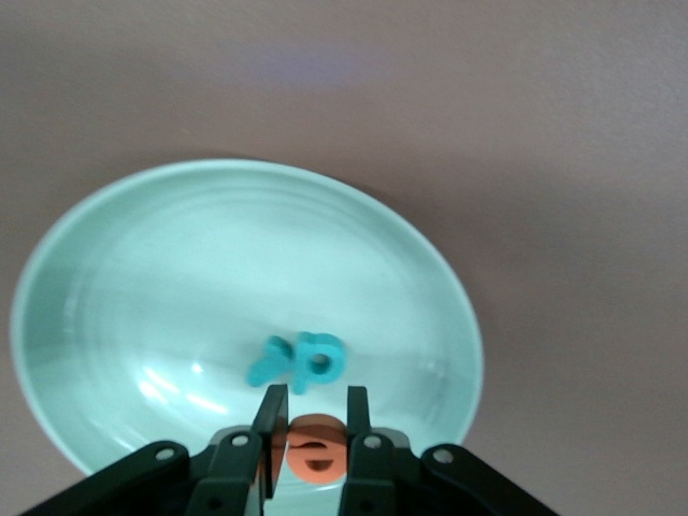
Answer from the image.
depth at the spot at pixel 188,275 ... 18.4 cm.
the green plate at 162,247 depth estimate ... 17.8 cm.
depth reading for the spot at pixel 374,230 ... 16.7 cm.
the spot at pixel 582,80 depth value ... 15.6 cm.
3D dist the green plate at 162,247 to the spot at pixel 582,80 ... 18.1 cm.
the spot at pixel 530,349 distance to camera ... 20.4 cm.
distance the spot at pixel 271,44 to the spot at pixel 374,230 ... 7.9 cm.
the spot at pixel 271,44 depth from viewpoint ... 15.1 cm.
